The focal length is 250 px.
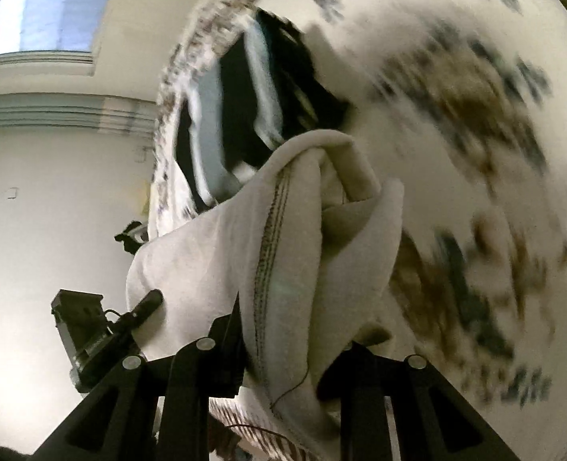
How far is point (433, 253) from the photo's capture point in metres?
0.25

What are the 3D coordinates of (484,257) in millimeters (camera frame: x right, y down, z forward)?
(217, 27, 200)

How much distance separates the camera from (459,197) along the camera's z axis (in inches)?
8.78

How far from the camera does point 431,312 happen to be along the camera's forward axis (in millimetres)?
246

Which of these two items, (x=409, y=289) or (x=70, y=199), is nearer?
(x=409, y=289)

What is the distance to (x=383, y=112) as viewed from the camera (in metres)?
0.29

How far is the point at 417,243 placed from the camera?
262mm

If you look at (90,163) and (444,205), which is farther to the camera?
(90,163)

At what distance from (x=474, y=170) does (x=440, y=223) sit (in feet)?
0.24

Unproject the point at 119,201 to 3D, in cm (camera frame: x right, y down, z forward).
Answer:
(-135.8, -24.7, 173.1)

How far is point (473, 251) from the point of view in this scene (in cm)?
21.1

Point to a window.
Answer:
(44, 10)

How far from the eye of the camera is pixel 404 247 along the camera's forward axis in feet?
0.90

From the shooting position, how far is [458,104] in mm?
213

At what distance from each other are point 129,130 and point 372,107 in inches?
78.59

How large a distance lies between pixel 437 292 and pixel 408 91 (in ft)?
0.82

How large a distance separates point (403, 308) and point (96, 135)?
2330 millimetres
